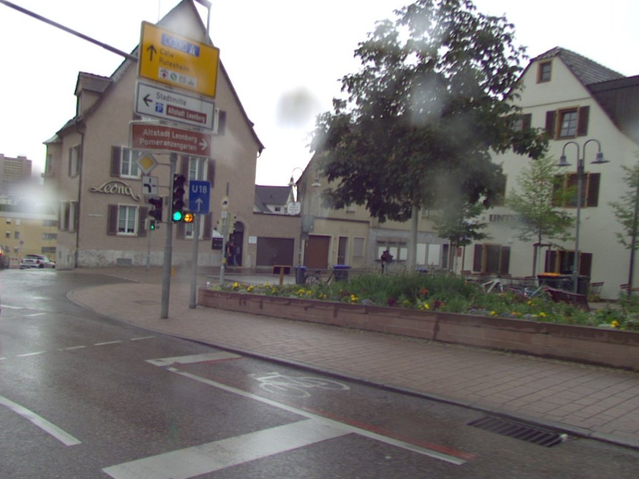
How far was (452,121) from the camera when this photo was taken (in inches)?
551

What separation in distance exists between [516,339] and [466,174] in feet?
12.9

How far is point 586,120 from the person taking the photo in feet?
82.5

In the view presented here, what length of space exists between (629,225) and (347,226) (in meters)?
21.2

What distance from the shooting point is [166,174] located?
3144cm

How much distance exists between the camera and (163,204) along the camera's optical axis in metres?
31.2

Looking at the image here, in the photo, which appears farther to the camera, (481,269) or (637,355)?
(481,269)

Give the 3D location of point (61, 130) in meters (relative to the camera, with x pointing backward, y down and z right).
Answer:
(-33.22, -6.82, -16.58)

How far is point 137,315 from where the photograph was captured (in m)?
12.9

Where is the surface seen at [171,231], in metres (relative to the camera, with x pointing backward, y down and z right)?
(-31.68, -0.45, -8.87)

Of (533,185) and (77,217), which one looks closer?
(533,185)

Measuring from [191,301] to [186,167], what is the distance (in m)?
17.2

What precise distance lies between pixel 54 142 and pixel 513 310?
31.5 meters

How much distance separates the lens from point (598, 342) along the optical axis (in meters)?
7.64

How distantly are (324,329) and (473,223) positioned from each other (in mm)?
19833

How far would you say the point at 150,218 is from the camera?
3085 centimetres

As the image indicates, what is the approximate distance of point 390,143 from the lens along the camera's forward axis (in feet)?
51.0

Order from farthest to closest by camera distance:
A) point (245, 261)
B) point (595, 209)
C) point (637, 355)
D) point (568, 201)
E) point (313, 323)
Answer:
1. point (245, 261)
2. point (595, 209)
3. point (568, 201)
4. point (313, 323)
5. point (637, 355)

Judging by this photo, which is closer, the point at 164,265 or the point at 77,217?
the point at 77,217

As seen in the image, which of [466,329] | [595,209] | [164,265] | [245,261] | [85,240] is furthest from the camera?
[245,261]

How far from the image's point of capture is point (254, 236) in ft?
116

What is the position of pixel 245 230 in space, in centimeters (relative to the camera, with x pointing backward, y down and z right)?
(-3480, -60, -485)

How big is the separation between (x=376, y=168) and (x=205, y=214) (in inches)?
182
